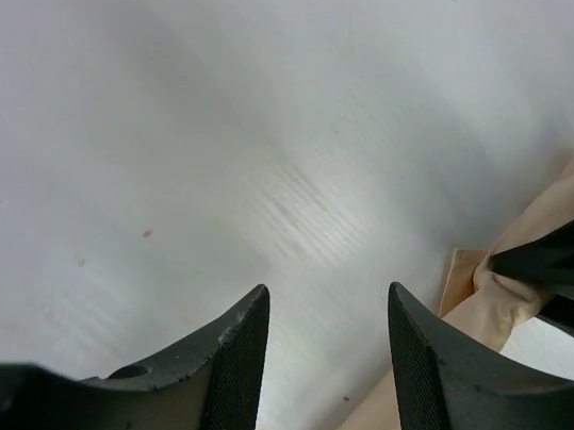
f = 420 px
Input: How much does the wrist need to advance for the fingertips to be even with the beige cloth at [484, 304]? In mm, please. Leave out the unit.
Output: 38
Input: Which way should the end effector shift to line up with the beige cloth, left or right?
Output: right
